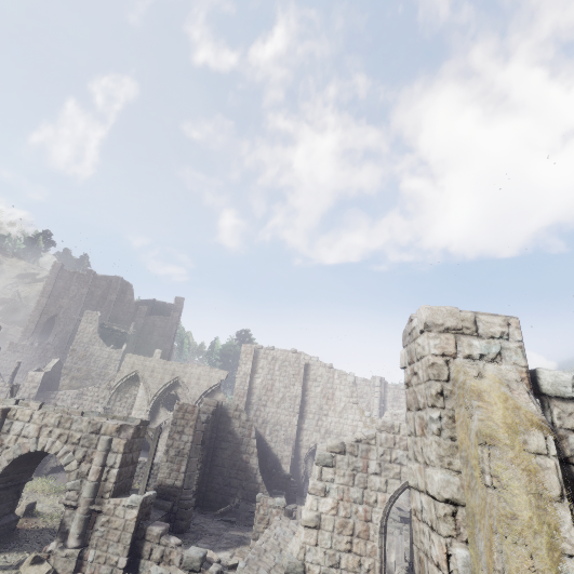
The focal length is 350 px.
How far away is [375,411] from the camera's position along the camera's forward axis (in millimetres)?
40658

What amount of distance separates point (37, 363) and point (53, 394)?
18086 mm

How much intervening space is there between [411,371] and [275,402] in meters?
28.8

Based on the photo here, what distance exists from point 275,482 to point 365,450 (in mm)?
15288

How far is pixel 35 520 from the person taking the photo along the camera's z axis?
16268 millimetres

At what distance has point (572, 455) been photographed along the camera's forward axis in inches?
191

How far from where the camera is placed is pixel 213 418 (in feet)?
73.8

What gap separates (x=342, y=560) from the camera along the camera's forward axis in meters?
12.0

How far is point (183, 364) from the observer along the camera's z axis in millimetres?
34022

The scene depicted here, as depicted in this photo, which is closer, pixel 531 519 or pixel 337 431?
pixel 531 519

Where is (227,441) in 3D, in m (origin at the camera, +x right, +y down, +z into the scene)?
(-3.90, 9.94, 22.74)

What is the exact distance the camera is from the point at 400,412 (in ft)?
105

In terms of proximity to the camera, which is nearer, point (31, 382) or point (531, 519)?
point (531, 519)

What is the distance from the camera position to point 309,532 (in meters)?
12.3

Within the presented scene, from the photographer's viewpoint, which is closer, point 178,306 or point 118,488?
point 118,488

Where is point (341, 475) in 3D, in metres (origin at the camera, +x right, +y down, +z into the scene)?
(1.89, 6.73, 12.93)

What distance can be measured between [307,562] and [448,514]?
10.0 m

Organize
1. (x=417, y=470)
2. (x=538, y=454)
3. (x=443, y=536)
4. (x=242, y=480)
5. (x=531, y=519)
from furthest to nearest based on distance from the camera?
1. (x=242, y=480)
2. (x=417, y=470)
3. (x=443, y=536)
4. (x=538, y=454)
5. (x=531, y=519)

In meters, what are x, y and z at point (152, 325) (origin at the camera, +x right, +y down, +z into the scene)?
(-21.30, 6.15, 54.09)

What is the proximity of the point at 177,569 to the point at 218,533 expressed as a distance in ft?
19.3

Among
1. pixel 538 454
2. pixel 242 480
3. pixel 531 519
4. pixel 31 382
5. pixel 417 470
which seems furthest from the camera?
pixel 31 382

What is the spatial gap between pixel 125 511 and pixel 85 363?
113ft

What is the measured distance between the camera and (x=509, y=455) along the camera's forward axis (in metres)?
3.82
